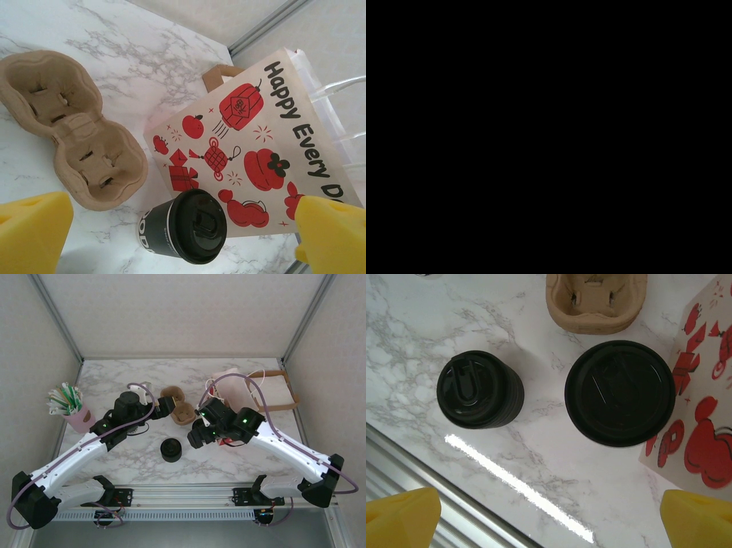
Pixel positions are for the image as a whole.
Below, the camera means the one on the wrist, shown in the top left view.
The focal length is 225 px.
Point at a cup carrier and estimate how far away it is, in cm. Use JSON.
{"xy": [74, 131], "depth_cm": 26.9}
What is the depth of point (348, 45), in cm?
60.5
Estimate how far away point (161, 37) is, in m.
0.560
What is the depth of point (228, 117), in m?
0.296
